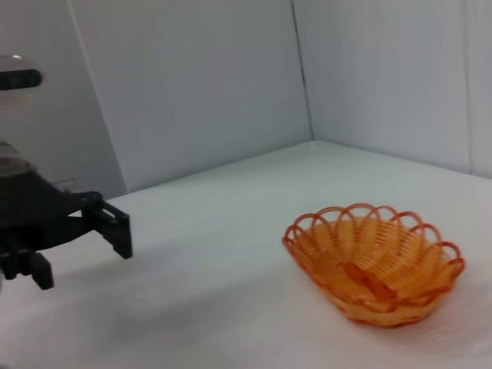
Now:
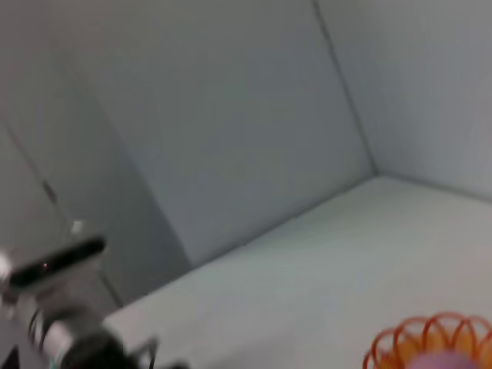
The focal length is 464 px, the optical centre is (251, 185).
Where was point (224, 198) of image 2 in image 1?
[171, 130]
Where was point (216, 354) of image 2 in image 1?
[146, 242]
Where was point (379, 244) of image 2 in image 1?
[308, 181]
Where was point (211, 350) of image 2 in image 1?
[142, 240]
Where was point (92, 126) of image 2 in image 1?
[52, 37]
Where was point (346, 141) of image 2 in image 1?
[292, 104]
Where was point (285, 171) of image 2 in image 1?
[233, 119]
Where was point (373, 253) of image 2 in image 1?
[302, 187]
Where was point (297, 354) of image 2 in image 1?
[223, 242]
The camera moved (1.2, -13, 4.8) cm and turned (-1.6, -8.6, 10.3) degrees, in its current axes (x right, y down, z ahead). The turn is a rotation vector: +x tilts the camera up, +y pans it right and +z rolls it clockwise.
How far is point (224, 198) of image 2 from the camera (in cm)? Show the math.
In image 1: (171, 130)
Lens distortion: small
Corrected for the turn = (171, 130) rotated by (1.6, 8.6, -10.3) degrees = (231, 127)
Shift in y = 127 - 198 = -71 px
Pixels from centre = 127 - 185 = -58 px
Depth = (focal length * move down - pixels from centre * move ahead) / shift = (464 * (-13) - (-58) * 4.8) / (-71) = (-6032 - (-278.4)) / (-71) = -5753.6 / (-71) = 81.0 cm
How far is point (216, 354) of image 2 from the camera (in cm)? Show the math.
In image 1: (146, 242)
Lens distortion: small
Corrected for the turn = (146, 242) rotated by (1.6, 8.6, -10.3) degrees = (228, 239)
Shift in y = 239 - 354 = -115 px
Pixels from centre = 239 - 185 = 54 px
Depth = (focal length * move down - pixels from centre * move ahead) / shift = (464 * (-13) - 54 * 4.8) / (-115) = (-6032 - 259.2) / (-115) = -6291.2 / (-115) = 54.7 cm
